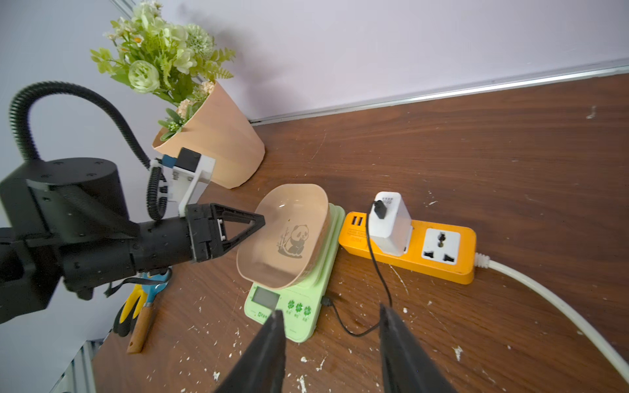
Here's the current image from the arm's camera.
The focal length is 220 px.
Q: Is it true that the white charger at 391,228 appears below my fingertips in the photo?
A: Nope
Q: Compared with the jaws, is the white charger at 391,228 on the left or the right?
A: Right
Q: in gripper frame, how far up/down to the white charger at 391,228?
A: Down: 1.4 inches
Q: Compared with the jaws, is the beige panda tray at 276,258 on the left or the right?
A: Left
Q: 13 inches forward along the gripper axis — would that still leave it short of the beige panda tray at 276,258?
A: Nope
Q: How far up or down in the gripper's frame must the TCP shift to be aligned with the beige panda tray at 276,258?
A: Down: 5.6 inches
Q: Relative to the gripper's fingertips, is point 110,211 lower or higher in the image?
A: Higher
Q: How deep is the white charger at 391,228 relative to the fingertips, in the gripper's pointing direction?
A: About 4.8 inches
